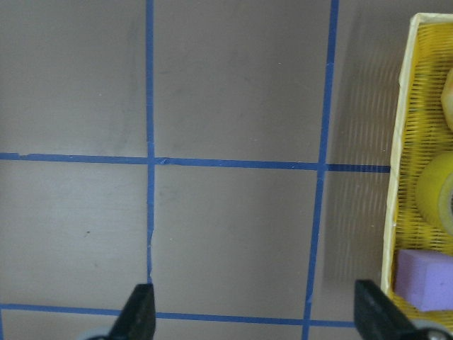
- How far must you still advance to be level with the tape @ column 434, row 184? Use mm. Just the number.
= 254
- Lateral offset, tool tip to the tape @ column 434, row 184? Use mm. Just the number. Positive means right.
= 246
